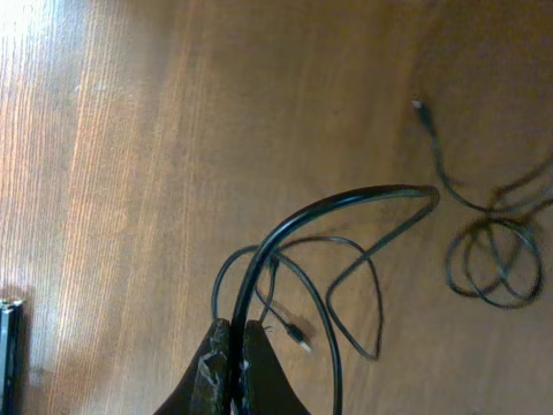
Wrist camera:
[request] what is distance of the surface at column 0, row 258 to the camera
In centimeters, please. Answer in JSON.
[reply] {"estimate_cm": 31.8}
[request] Determine whether the surface at column 220, row 111 is positioned farther from the camera than the surface at column 388, row 279. Answer in JSON.
[reply] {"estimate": false}
[request] Can you tell how far the surface at column 368, row 32 is from the camera in centimeters? Answer in JSON.
[reply] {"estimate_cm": 34.7}
[request] Tell me how far it is between the surface at column 220, row 111 and the surface at column 368, row 32. In centimeters, please. Answer in JSON.
[reply] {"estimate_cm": 15.2}
[request] Let me check the distance from the surface at column 308, row 137 to the surface at column 388, row 279. In centimeters, please. Answer in JSON.
[reply] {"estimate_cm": 16.4}
[request] distance camera the surface at column 527, row 315
In centimeters, please. Answer in JSON.
[reply] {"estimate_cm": 42.0}
[request] From the surface at column 0, row 258, how far is the surface at column 485, row 183 in centimeters? Answer in JSON.
[reply] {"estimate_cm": 46.9}
[request] How far away does the surface at column 308, row 137 sit from the point where this was shot in centimeters? Answer in JSON.
[reply] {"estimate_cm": 35.2}
